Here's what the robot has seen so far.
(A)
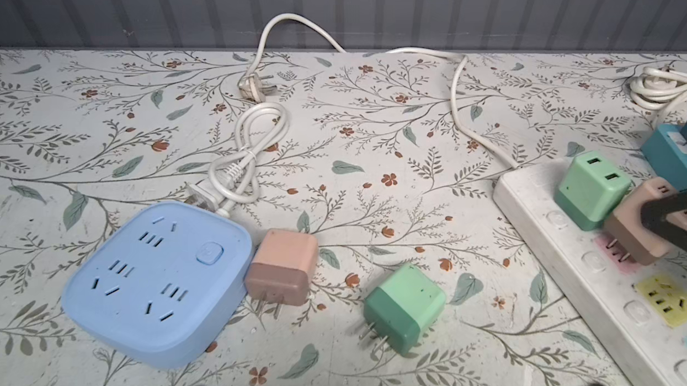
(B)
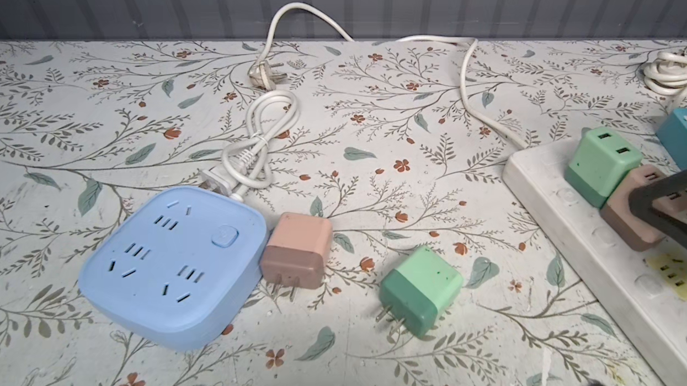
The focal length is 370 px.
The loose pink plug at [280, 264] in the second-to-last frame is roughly 44 mm across.
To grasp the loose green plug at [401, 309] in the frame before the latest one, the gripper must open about 50 mm.
